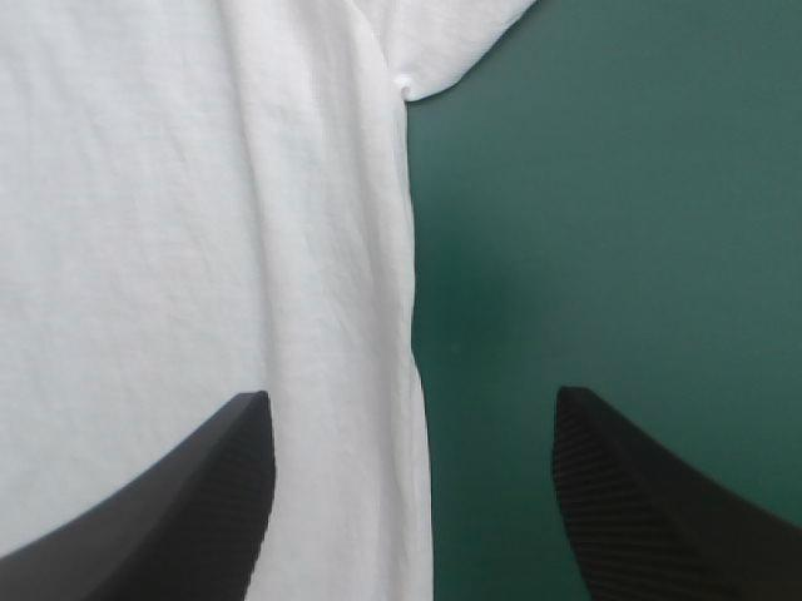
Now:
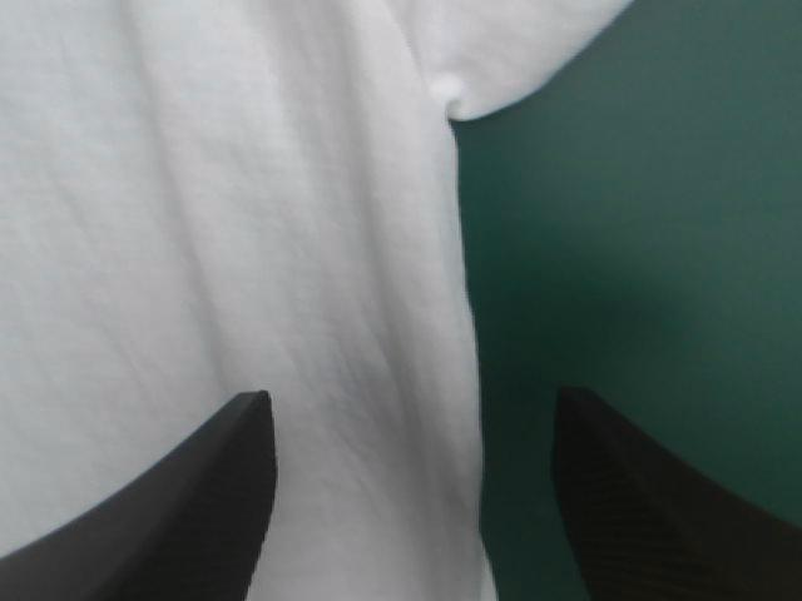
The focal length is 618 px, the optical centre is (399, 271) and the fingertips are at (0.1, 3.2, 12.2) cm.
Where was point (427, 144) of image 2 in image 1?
[390, 115]
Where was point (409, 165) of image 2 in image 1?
[380, 131]
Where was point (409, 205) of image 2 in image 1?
[380, 165]
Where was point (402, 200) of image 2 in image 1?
[377, 160]
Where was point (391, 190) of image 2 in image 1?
[371, 152]
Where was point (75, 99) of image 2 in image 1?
[188, 85]
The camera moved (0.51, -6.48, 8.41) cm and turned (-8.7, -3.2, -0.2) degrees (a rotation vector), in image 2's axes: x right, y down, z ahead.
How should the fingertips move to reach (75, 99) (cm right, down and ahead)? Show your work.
Match in image 1: (188, 85)
Lens distortion: small
Corrected for the turn = (188, 85) rotated by (8.7, 3.2, 0.2) degrees = (215, -19)
Parallax in x = 215 - 75 = 140 px
Pixels from centre = 215 - 399 = -184 px
Depth = (focal length * move right - pixels from centre * move ahead) / parallax = (618 * 0.51 - (-184) * 8.41) / 140 = (315.18 - (-1547.44)) / 140 = 1862.62 / 140 = 13.3 cm
Right of the camera = (x - centre x) * depth / focal length = (75 - 399) * 13.3 / 618 = -7.0 cm
Down from the camera = (y - centre y) * depth / focal length = (99 - 271) * 13.3 / 618 = -3.7 cm
From the fingertips = (right, down, depth) - fingertips = (-7.0, -3.7, 13.3) - (0.1, 3.2, 12.2) = (-7.1, -6.9, 1.1) cm
Is that point where the fingertips would close? no
